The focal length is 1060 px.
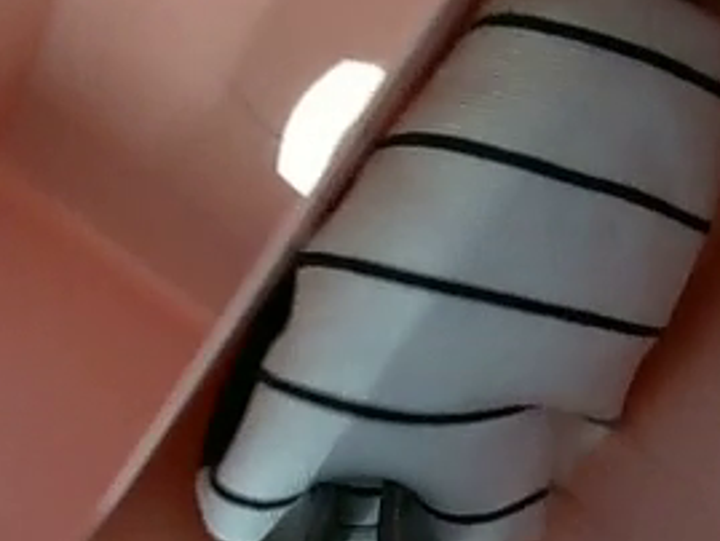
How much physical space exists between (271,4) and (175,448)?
0.241 ft

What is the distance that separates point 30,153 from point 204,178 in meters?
0.03

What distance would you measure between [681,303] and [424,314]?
0.173 ft

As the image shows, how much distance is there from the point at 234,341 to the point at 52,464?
0.04 m

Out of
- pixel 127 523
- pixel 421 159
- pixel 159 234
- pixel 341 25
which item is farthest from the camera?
pixel 159 234

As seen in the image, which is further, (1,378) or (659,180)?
(1,378)

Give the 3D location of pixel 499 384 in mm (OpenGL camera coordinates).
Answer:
(18, -15, -134)

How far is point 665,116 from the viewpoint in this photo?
13.1cm

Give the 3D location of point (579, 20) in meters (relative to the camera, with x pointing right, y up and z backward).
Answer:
(0.027, 0.030, -0.130)

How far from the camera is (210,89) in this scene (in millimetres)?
185

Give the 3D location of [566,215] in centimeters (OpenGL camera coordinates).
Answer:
(2.5, 0.7, -13.0)

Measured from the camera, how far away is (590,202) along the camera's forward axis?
5.11 inches

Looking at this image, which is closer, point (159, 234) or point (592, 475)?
point (592, 475)

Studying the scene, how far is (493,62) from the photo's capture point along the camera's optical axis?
131 millimetres

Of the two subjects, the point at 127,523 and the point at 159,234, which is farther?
the point at 159,234

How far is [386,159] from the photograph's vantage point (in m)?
0.14

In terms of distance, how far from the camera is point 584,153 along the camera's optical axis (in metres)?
0.13

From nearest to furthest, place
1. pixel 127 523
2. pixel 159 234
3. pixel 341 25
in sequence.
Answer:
pixel 127 523 < pixel 341 25 < pixel 159 234

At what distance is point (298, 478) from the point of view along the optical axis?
0.14m

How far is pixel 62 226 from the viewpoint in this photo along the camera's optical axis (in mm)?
198

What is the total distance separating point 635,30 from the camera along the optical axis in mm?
130
